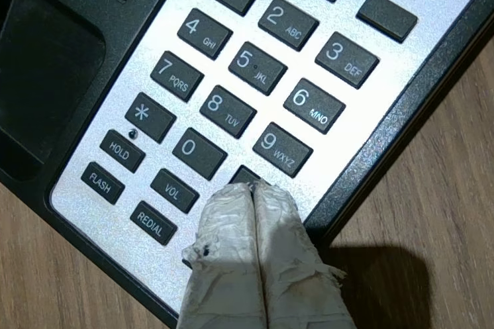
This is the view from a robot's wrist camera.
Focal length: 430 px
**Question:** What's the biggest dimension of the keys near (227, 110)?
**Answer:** 0.6in.

